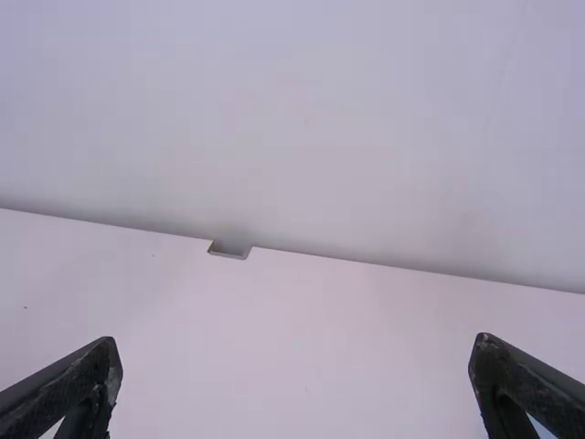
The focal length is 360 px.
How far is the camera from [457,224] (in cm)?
48.3

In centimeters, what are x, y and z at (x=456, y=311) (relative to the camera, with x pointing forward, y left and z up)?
(46.0, -21.0, -11.3)

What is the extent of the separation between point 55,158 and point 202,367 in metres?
0.431

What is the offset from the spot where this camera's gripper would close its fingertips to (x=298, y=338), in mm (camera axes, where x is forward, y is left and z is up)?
(339, -5, -104)

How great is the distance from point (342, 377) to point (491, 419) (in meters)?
0.334

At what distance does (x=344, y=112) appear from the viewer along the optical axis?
42.8 cm

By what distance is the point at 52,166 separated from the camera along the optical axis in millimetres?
595

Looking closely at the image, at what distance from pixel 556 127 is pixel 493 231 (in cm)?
14.9

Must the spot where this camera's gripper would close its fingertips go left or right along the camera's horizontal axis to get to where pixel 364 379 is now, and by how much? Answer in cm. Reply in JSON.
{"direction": "right", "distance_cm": 7.7}

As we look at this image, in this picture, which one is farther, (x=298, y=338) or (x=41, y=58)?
(x=41, y=58)

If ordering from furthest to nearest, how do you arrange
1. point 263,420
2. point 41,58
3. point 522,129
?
1. point 41,58
2. point 522,129
3. point 263,420

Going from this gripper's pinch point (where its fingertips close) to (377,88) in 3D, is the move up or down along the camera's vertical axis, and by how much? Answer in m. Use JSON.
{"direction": "up", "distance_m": 0.187}

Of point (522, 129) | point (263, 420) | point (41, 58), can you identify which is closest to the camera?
point (263, 420)

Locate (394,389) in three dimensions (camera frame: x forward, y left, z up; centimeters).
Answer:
(38.3, -10.8, -17.7)

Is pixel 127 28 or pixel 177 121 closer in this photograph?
pixel 127 28

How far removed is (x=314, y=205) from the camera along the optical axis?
51.9 cm

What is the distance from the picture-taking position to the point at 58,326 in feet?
1.481

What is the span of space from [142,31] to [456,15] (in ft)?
1.148

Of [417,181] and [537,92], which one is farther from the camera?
[417,181]

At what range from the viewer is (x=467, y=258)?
51.1 cm

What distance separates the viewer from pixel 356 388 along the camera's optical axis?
1.264ft

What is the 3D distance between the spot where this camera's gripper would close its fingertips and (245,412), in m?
0.320

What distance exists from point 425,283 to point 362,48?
31.4cm

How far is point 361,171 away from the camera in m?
0.469

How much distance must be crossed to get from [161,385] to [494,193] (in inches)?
17.86

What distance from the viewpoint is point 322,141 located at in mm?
457

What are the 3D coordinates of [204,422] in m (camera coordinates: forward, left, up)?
(0.360, 0.090, -0.201)
